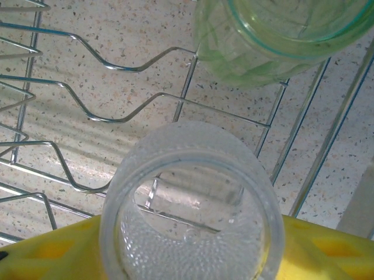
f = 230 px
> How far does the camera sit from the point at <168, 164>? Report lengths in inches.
About 2.6 in.
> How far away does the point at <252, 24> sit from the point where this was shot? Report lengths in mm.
Somewhere near 77 mm.
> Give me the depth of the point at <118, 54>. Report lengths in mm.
The depth is 178 mm.
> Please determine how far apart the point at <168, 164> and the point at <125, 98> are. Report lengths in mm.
I'd say 134 mm.
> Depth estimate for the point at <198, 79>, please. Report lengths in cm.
About 17.8 cm.
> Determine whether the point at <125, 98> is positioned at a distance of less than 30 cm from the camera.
Yes
